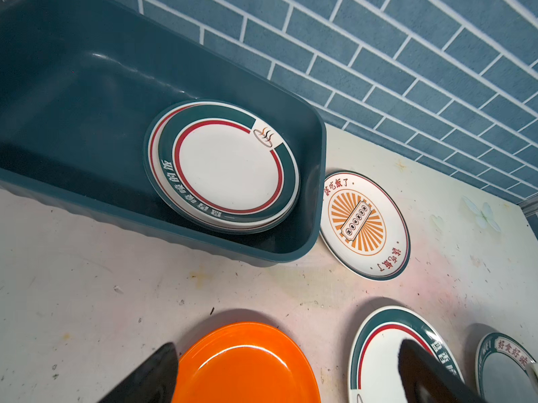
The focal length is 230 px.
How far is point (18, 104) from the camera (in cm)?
24.4
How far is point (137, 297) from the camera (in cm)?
21.9
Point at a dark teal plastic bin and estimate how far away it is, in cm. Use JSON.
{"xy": [79, 69], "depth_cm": 29.3}
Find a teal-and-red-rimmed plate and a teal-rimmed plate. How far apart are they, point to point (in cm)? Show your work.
Teal-and-red-rimmed plate: at (220, 163), depth ~ 29.5 cm
Teal-rimmed plate: at (503, 382), depth ~ 34.9 cm
Difference in the image plane ~ 52.0 cm
Depth difference = 34.9 - 29.5 = 5.4 cm
Total distance = sqrt(difference in the image plane**2 + depth difference**2) = sqrt(52.0**2 + 5.4**2) = 52.3 cm
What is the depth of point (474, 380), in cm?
32.6
